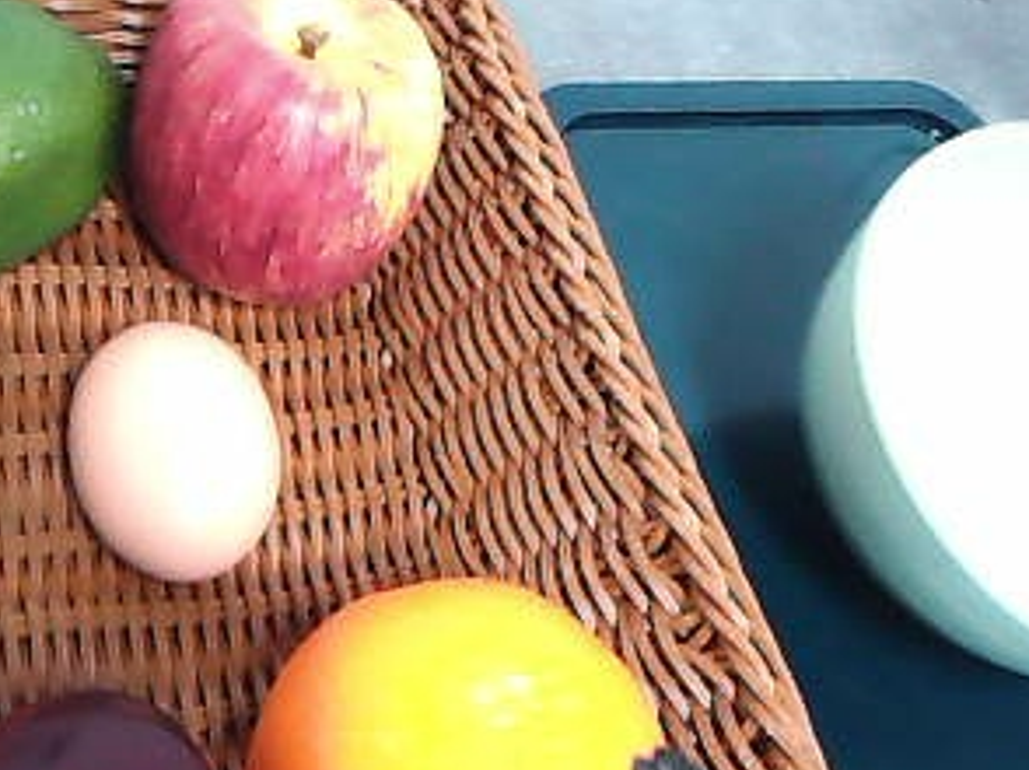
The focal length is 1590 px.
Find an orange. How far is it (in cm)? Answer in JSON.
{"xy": [453, 736], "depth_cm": 27.6}
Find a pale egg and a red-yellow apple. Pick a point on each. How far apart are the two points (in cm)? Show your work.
Pale egg: at (173, 425), depth ≈ 32.2 cm
Red-yellow apple: at (288, 82), depth ≈ 33.6 cm
Gap in the image plane ≈ 7.6 cm
Depth gap = 33.6 - 32.2 = 1.4 cm
Distance = sqrt(gap in the image plane^2 + depth gap^2) = sqrt(7.6^2 + 1.4^2) = 7.7 cm
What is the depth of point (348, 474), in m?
0.372
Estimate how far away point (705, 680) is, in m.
0.315
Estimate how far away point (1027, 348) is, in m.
0.431
